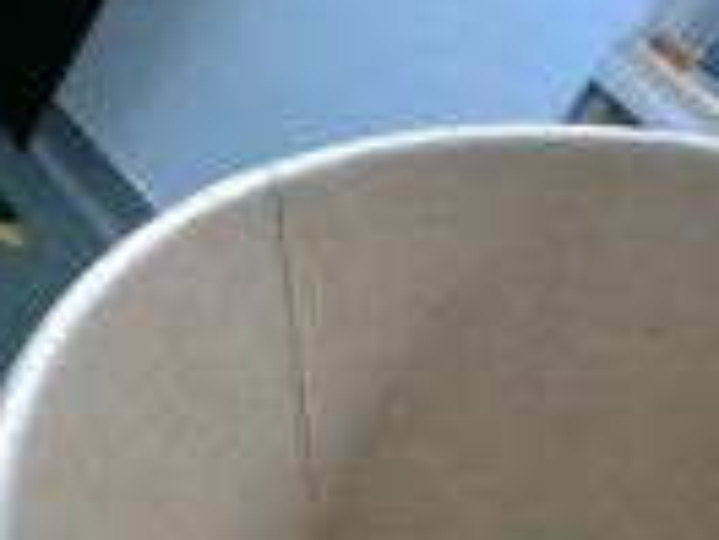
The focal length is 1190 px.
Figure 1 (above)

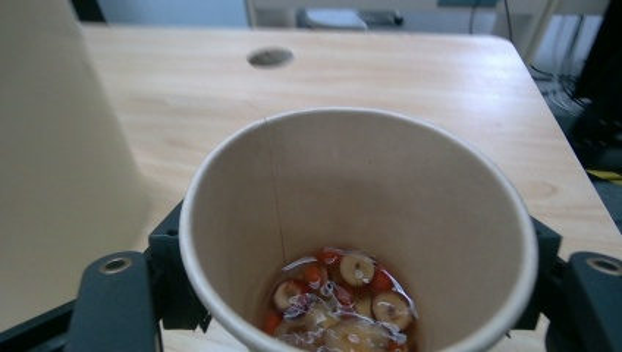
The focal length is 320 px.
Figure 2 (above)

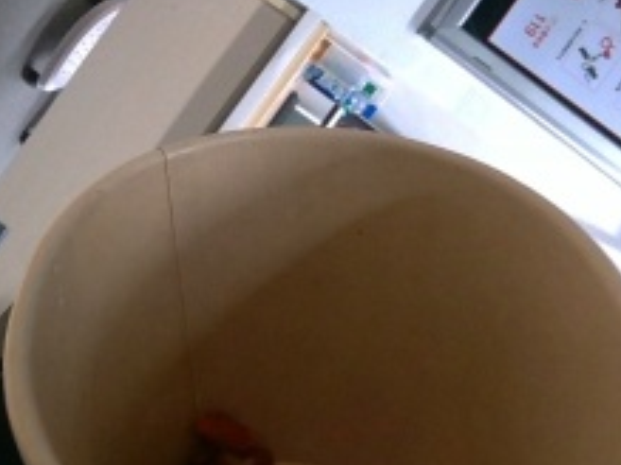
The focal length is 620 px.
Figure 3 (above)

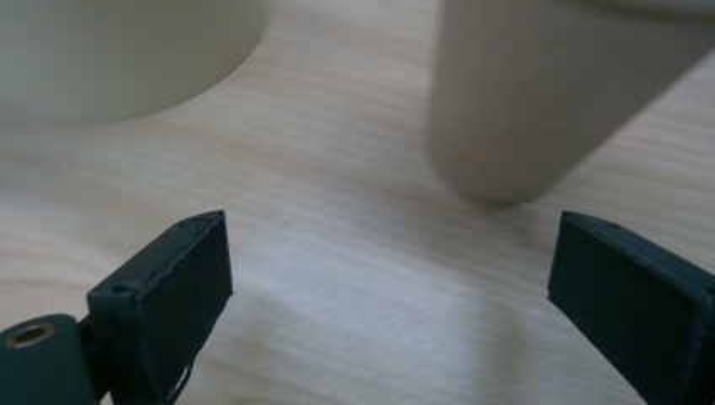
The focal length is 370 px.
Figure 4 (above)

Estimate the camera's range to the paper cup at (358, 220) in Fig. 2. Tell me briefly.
It's 0.13 m away.

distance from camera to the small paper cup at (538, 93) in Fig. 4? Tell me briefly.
Close to 0.08 m.

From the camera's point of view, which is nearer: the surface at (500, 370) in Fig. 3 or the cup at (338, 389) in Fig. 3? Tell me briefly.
Should be the surface at (500, 370) in Fig. 3.

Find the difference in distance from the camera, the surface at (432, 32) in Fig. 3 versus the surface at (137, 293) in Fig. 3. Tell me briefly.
About 1.36 m.

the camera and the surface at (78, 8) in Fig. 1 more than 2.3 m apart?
no

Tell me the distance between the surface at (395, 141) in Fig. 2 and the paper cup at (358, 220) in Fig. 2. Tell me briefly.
It comes to 0.04 m.

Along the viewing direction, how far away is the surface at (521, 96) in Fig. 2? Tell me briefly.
Maybe 0.26 m.

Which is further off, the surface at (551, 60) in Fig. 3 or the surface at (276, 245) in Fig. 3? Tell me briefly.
The surface at (551, 60) in Fig. 3, by depth.

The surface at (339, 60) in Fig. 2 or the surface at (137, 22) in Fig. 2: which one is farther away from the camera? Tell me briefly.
That's the surface at (137, 22) in Fig. 2.

